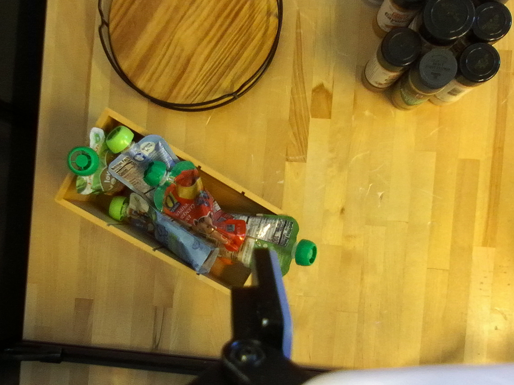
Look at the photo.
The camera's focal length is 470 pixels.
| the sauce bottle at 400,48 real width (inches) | 1.5 |
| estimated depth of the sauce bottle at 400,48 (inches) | 20.5 |
